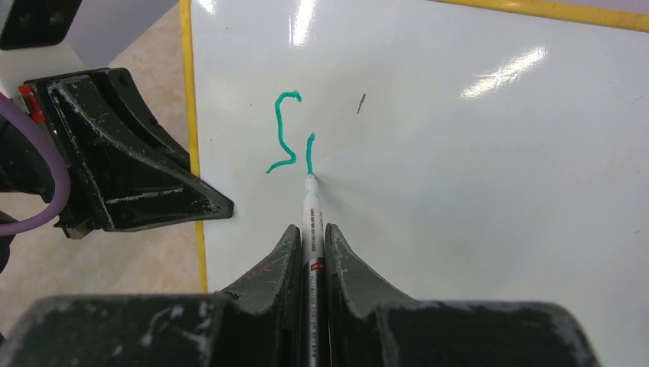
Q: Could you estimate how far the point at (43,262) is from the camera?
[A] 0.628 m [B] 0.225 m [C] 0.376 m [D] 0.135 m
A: C
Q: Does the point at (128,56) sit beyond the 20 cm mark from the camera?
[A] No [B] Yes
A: B
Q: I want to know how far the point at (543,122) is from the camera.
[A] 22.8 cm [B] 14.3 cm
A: B
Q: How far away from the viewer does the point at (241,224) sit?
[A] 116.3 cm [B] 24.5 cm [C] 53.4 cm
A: B
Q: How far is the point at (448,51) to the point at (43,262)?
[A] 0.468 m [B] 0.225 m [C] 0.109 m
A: A
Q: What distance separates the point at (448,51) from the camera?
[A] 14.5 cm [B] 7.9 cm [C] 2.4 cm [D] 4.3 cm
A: A
